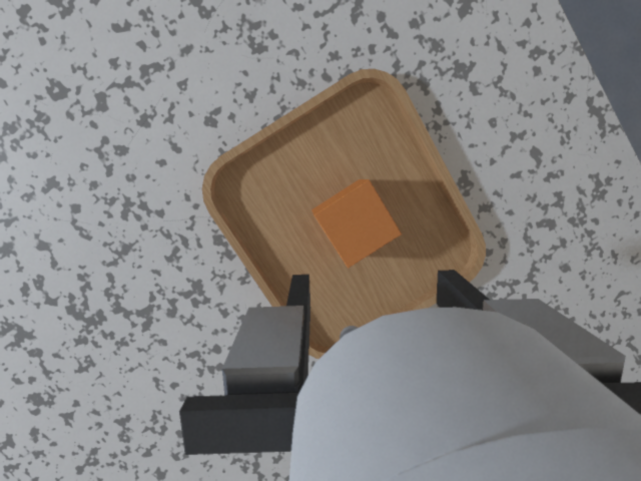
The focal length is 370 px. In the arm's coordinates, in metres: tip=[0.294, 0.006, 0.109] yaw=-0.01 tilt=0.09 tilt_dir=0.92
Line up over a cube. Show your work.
Cube: at (357, 221)
Going straight down, the gripper lands at: (345, 248)
Offset right in the picture ≈ 0.009 m
Offset up in the picture ≈ 0.018 m
Picture right, in the arm's axes = (cos(yaw), sin(yaw)) = (cos(-0.01), sin(-0.01)) = (1.000, -0.010)
Picture up, in the arm's axes = (-sin(yaw), cos(yaw)) = (0.010, 1.000)
Move = offset right × picture right + offset up × picture up = 0.009 × (1.000, -0.010) + 0.018 × (0.010, 1.000) = (0.009, 0.018) m
New position = tip + move = (0.294, 0.006) + (0.009, 0.018) = (0.303, 0.024) m
Distance to move = √(0.009² + 0.018²) = 0.02012 m
Lined up before moving (within 0.02 m)? 0.02012 ≥ 0.02, so no
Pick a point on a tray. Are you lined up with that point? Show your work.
Tray: at (318, 166)
Going straight down, the gripper lands at: (345, 248)
Offset right in the picture ≈ -0.014 m
Offset up in the picture ≈ 0.058 m
Picture right, in the arm's axes = (cos(yaw), sin(yaw)) = (cos(-0.01), sin(-0.01)) = (1.000, -0.010)
Picture up, in the arm's axes = (-sin(yaw), cos(yaw)) = (0.010, 1.000)
Move = offset right × picture right + offset up × picture up = -0.014 × (1.000, -0.010) + 0.058 × (0.010, 1.000) = (-0.013, 0.058) m
New position = tip + move = (0.294, 0.006) + (-0.013, 0.058) = (0.281, 0.064) m
Distance to move = √((-0.013)² + 0.058²) = 0.059 m
Lined up (within 0.02 m)? 0.059 ≥ 0.02, so no
